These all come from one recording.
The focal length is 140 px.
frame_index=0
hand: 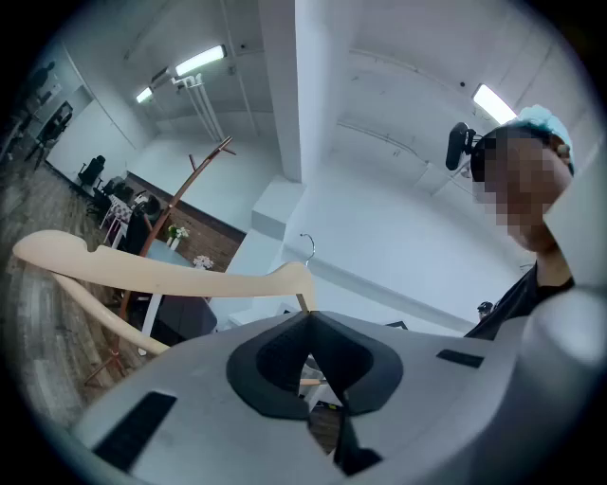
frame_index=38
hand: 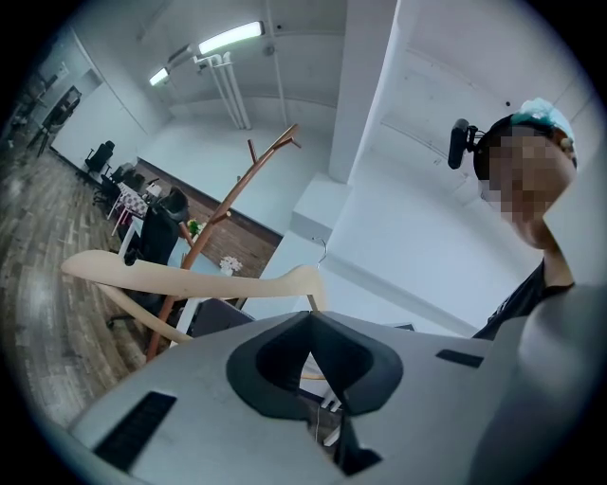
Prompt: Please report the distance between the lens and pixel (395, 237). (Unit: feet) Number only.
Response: 4.5

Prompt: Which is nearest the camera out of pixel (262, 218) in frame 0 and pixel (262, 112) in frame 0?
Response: pixel (262, 218) in frame 0

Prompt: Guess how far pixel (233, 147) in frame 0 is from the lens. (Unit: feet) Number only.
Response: 7.0

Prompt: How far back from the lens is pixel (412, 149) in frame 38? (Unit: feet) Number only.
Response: 4.6

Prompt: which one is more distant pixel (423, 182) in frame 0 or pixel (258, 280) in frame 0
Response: pixel (423, 182) in frame 0

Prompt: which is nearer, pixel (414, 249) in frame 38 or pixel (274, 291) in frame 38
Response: pixel (274, 291) in frame 38

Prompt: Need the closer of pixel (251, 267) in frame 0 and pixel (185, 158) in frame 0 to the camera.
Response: pixel (251, 267) in frame 0

